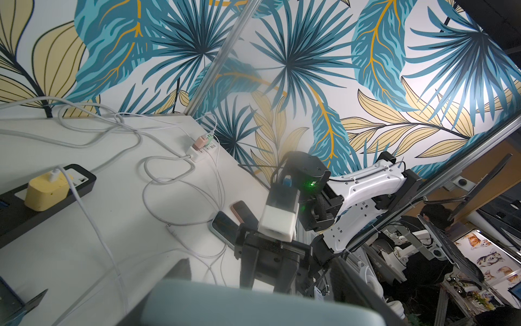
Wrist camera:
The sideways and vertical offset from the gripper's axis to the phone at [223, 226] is 10 centimeters to the left and 30 centimeters down.
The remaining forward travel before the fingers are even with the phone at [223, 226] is 32 centimeters.
